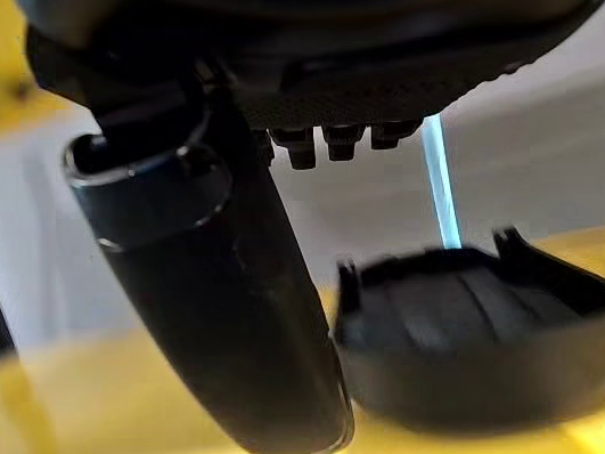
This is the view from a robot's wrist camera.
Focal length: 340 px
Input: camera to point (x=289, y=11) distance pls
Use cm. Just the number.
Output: 5.2
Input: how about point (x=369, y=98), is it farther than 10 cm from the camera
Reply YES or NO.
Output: NO
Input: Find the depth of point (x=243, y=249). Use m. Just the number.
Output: 0.064
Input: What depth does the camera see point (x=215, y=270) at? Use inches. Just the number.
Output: 2.5
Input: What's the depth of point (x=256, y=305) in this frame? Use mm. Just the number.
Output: 69
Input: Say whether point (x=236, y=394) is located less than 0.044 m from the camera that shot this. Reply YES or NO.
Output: NO
